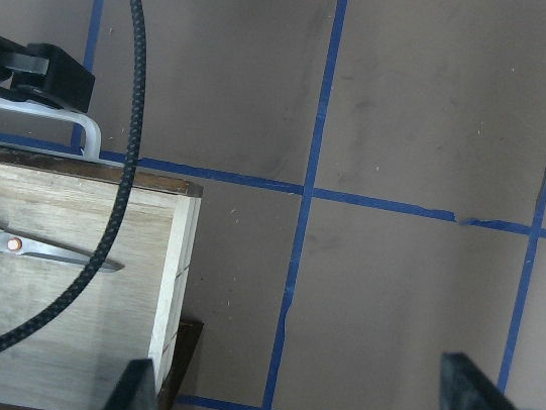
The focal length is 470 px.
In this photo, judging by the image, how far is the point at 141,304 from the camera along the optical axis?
0.364 metres

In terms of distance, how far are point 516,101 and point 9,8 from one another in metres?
0.521

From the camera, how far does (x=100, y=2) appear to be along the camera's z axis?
18.19 inches

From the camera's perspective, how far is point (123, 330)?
0.362 metres

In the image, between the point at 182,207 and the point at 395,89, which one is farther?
the point at 395,89

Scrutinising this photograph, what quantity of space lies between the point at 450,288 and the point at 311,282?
144 millimetres

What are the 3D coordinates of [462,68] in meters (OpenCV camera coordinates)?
(0.191, -0.138, 0.475)

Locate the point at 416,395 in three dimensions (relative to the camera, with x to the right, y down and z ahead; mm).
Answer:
(150, 200, 500)

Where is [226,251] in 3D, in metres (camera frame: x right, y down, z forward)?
(-0.048, 0.048, 0.484)

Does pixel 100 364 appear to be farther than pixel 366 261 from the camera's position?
No

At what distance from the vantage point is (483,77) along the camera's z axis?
0.476 m

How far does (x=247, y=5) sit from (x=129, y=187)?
0.285 metres

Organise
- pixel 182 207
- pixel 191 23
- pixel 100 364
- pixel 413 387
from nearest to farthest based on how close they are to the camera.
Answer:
pixel 182 207 → pixel 100 364 → pixel 191 23 → pixel 413 387

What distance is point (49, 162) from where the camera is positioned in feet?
0.972

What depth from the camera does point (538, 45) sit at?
47.5 centimetres

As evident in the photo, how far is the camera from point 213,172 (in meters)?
0.477

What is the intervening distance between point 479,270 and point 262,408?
0.880 ft

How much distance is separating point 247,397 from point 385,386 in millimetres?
145

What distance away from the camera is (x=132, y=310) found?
0.363 metres

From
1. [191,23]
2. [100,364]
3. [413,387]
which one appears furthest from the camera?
[413,387]

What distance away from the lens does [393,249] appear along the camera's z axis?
0.488m

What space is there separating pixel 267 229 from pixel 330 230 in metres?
0.064
